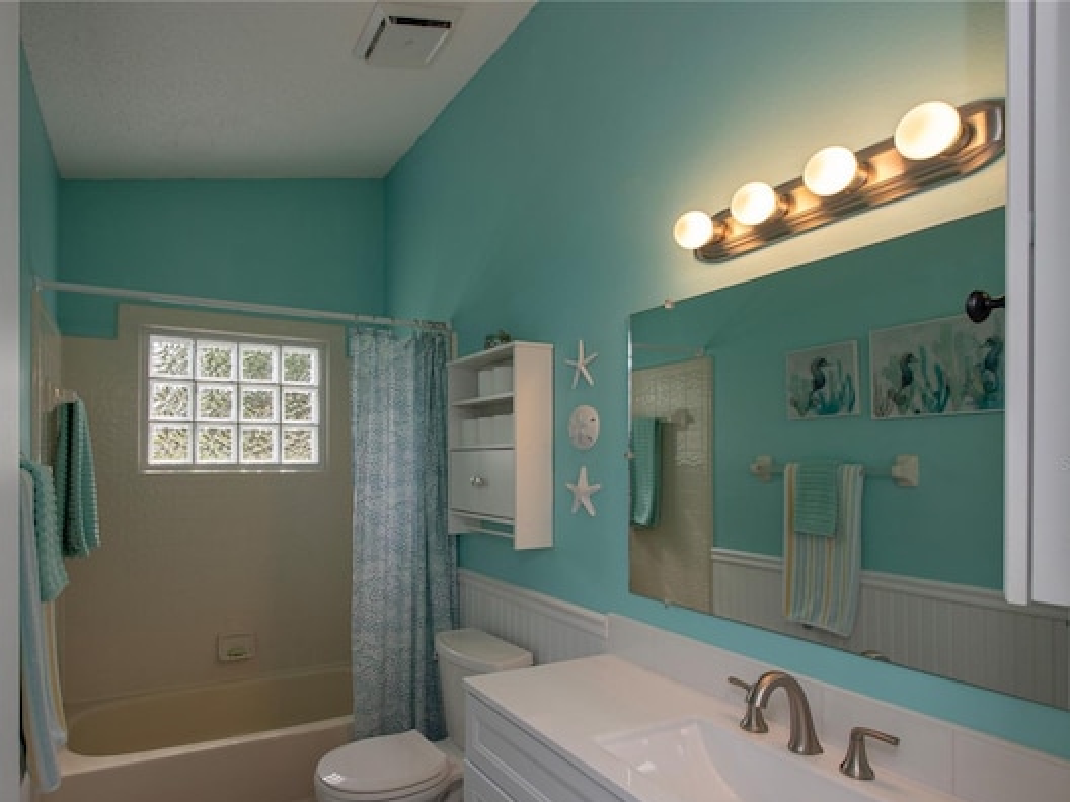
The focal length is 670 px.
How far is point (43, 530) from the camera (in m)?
1.540
